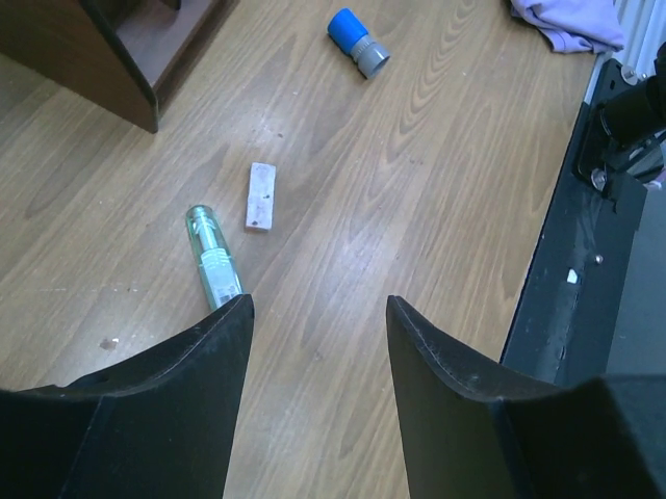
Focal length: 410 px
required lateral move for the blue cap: Right.
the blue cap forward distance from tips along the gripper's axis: 0.32 m.
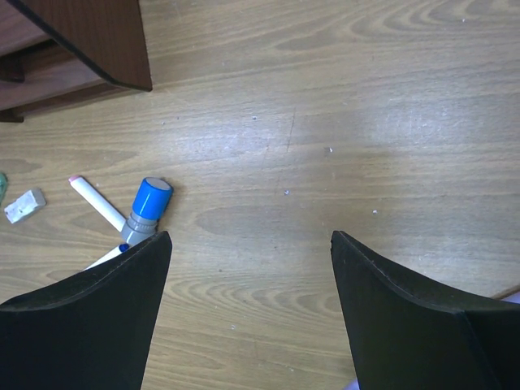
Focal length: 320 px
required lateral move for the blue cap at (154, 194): Left.
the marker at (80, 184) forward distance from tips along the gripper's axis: 0.14 m.
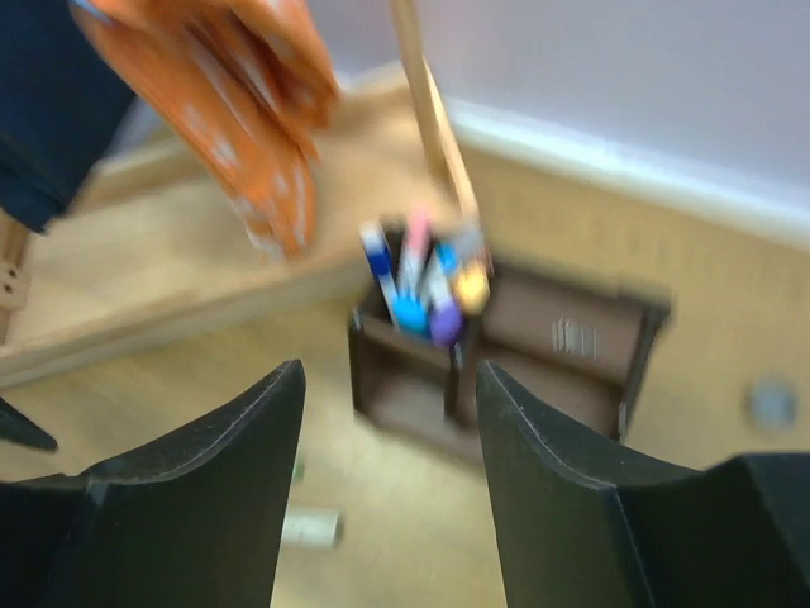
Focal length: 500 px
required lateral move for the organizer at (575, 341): Right.
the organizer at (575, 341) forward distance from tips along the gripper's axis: 0.10 m.
